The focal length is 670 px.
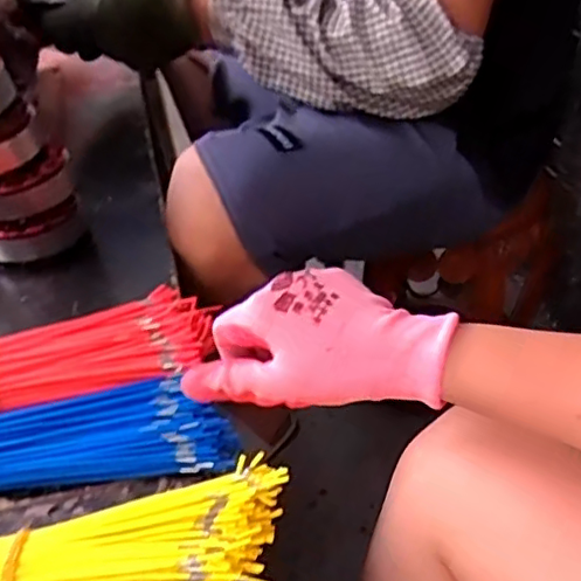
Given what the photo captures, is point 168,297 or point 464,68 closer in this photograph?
point 168,297

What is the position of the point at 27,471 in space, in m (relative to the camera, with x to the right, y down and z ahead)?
(-0.158, 0.113, 0.422)

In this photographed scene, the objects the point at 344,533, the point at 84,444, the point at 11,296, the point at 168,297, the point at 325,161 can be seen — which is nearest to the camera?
the point at 84,444

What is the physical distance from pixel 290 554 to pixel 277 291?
28.40 inches

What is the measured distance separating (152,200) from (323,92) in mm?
203

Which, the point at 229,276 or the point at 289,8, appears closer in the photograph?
the point at 229,276

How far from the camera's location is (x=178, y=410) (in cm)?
44.5

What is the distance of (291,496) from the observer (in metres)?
1.052

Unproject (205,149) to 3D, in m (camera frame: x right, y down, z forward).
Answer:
(-0.067, -0.112, 0.613)

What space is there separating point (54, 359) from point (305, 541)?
0.645 metres

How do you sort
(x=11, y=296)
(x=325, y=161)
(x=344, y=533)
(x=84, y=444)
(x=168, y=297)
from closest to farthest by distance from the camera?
(x=84, y=444), (x=168, y=297), (x=11, y=296), (x=325, y=161), (x=344, y=533)

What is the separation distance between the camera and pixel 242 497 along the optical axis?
376 mm

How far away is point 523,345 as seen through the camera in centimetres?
34.6

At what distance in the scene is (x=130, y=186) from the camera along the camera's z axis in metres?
0.703

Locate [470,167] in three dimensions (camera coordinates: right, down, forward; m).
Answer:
(0.204, -0.133, 0.774)

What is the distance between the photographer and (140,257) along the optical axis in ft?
2.170

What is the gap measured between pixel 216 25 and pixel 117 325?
0.380m

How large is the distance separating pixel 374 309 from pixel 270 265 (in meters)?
0.251

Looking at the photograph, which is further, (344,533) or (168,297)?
(344,533)

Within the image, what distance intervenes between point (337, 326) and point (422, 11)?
42.0cm

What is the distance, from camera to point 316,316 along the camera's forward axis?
1.212 ft

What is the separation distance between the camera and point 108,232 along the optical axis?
0.673 metres

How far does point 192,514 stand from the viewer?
0.372 meters
